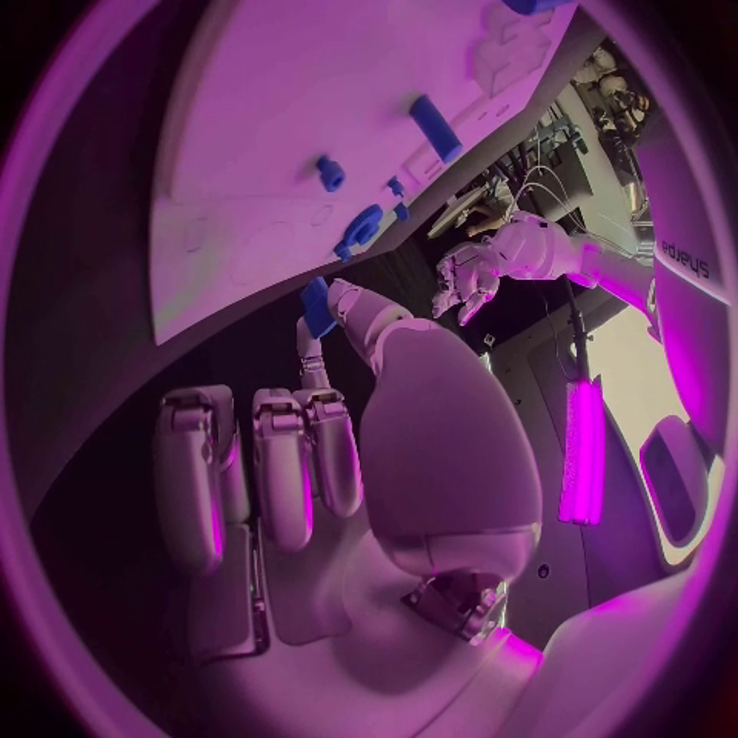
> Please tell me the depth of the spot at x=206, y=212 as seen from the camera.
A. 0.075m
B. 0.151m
A.
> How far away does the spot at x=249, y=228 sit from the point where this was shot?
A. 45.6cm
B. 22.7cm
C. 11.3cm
C.
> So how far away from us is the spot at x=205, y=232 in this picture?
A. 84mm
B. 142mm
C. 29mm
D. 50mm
A.
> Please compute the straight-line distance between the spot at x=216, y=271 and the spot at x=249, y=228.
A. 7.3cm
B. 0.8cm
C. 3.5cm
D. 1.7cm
C.
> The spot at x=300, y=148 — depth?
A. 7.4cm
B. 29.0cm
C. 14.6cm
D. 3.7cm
A.
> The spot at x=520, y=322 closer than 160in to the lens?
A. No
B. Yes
B.
